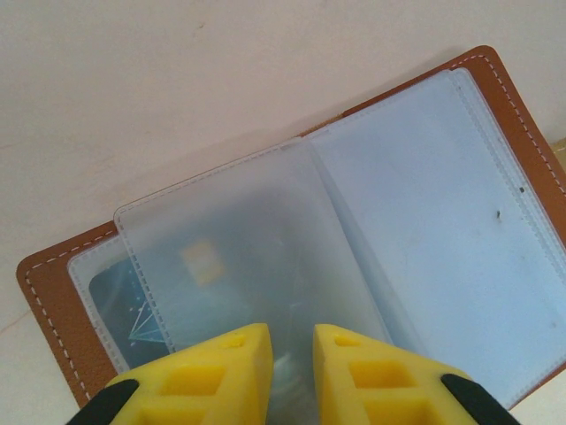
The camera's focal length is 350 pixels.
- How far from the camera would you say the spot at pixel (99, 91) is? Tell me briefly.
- 103 millimeters from the camera.
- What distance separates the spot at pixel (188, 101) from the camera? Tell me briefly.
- About 107 millimeters.
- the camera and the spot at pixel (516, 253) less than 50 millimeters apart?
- no
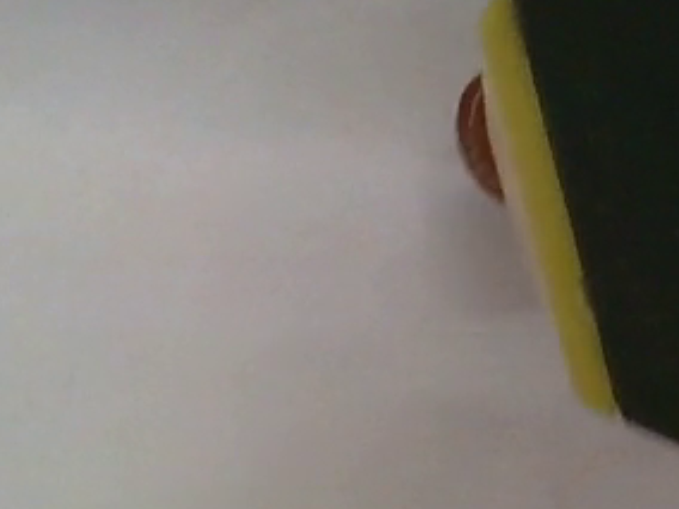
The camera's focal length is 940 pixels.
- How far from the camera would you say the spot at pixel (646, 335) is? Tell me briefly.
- 71 millimeters from the camera.
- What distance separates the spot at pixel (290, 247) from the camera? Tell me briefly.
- About 156 millimeters.
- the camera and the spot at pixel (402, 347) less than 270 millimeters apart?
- yes
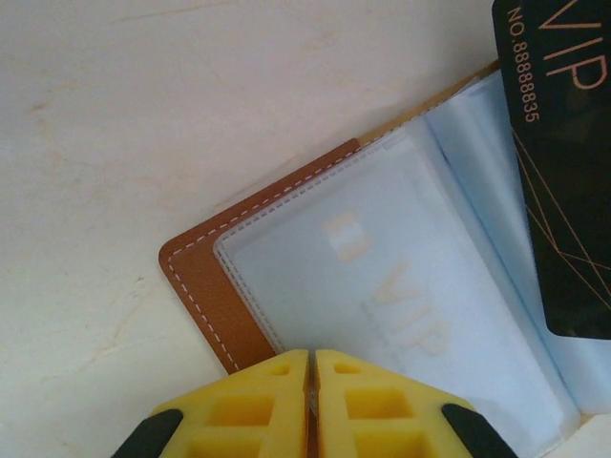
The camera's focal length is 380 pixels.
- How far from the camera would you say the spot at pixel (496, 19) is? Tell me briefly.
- 83 millimeters from the camera.
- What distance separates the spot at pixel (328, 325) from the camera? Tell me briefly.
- About 94 millimeters.
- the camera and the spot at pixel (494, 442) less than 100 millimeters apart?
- yes
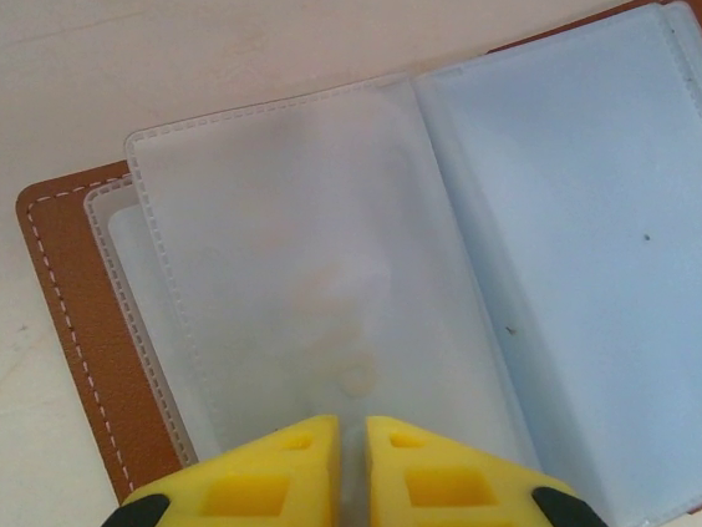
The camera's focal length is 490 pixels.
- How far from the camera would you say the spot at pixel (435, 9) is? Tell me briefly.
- 113 millimeters from the camera.
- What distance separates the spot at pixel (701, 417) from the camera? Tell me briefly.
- About 98 millimeters.
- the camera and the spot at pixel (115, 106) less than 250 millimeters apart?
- yes
